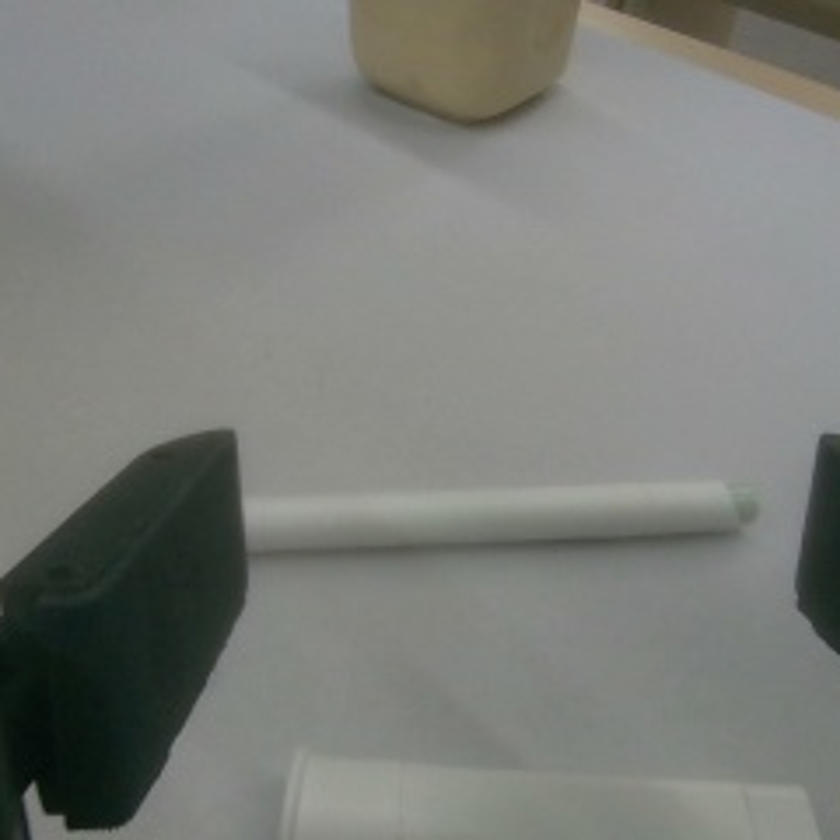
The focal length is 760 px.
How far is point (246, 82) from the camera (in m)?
0.349
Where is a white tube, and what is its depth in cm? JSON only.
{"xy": [355, 799], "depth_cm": 11.8}
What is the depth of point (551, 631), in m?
0.172
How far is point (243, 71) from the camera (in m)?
0.356
